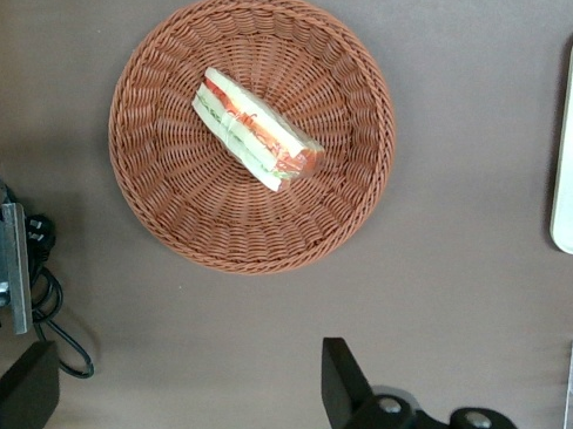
1. Would a computed width ratio of the sandwich over the basket @ (172, 199) above one be a mistake?
Yes.
2. For a product photo, which of the basket @ (172, 199) or the sandwich would need the bigger light tent?
The basket.
3. To move the basket @ (172, 199) toward the frame edge it is already nearest, should the wrist yaw right or left?
Right.
